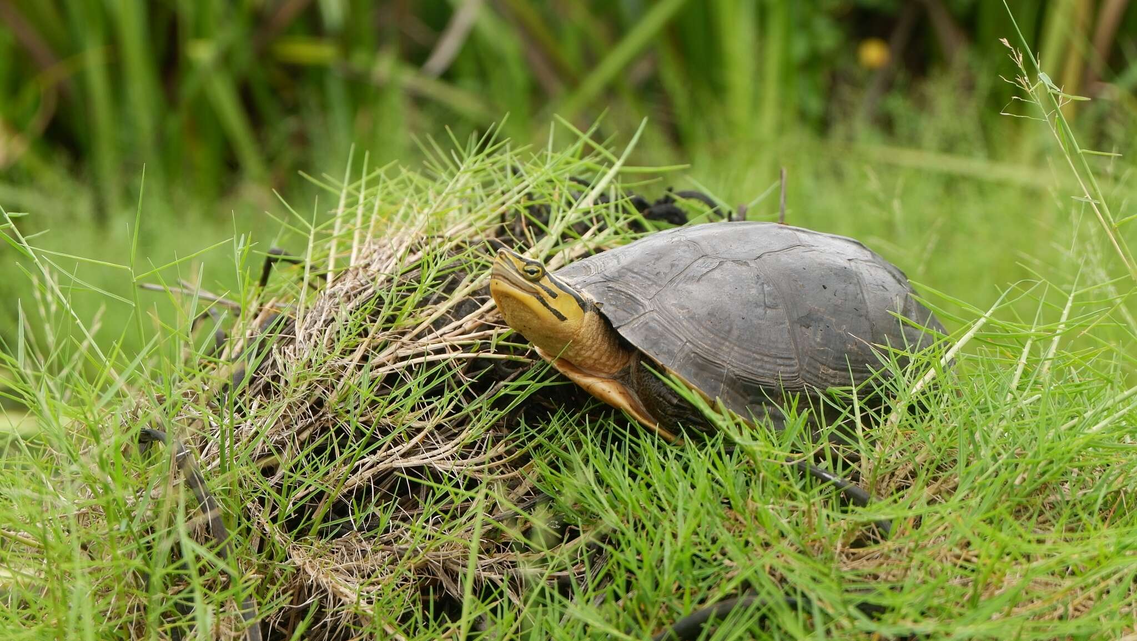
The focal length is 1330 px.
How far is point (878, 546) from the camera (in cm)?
51.1
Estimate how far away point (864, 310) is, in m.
0.617
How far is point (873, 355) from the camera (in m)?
0.612
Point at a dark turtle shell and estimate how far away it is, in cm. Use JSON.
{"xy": [756, 306], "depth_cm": 61.0}
